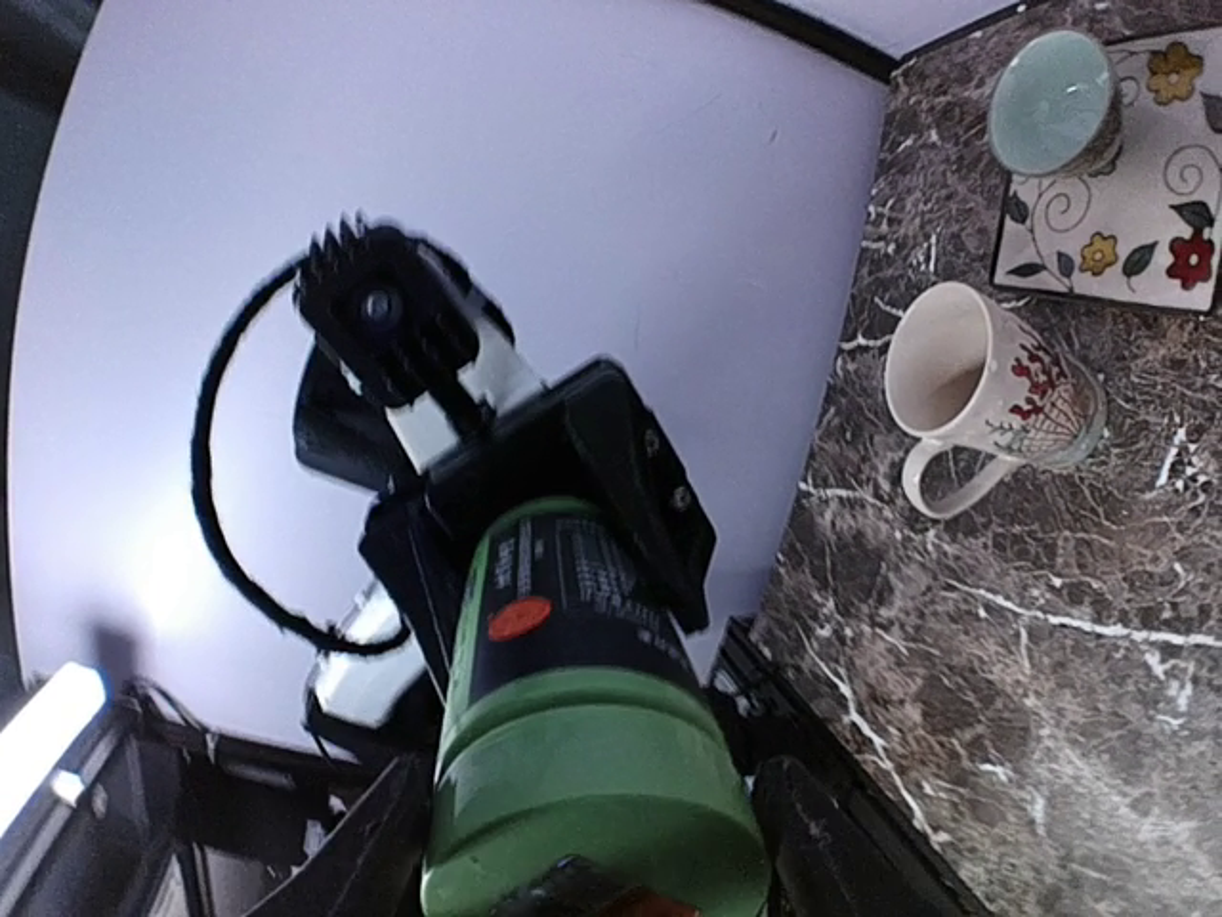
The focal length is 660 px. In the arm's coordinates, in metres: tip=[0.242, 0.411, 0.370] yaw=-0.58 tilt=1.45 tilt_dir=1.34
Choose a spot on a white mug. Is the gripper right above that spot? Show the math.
White mug: at (948, 390)
Going straight down, the gripper lands at: (595, 792)
Error right in the image ≈ -0.054 m, ignoring height (the point only appears right of the landing spot because of the viewpoint)
Error up in the image ≈ 0.260 m
Image right, in the arm's axes = (cos(yaw), sin(yaw)) = (cos(-0.58), sin(-0.58)) = (0.836, -0.548)
Image up, in the arm's axes = (-sin(yaw), cos(yaw)) = (0.548, 0.836)
Move = error right * image right + error up * image up = -0.054 * (0.836, -0.548) + 0.260 * (0.548, 0.836) = (0.097, 0.247) m
New position = tip + move = (0.242, 0.411) + (0.097, 0.247) = (0.339, 0.658) m
Distance to move = sqrt(0.097^2 + 0.247^2) = 0.265 m
Lined up (within 0.02 m)? 0.265 >= 0.02, so no
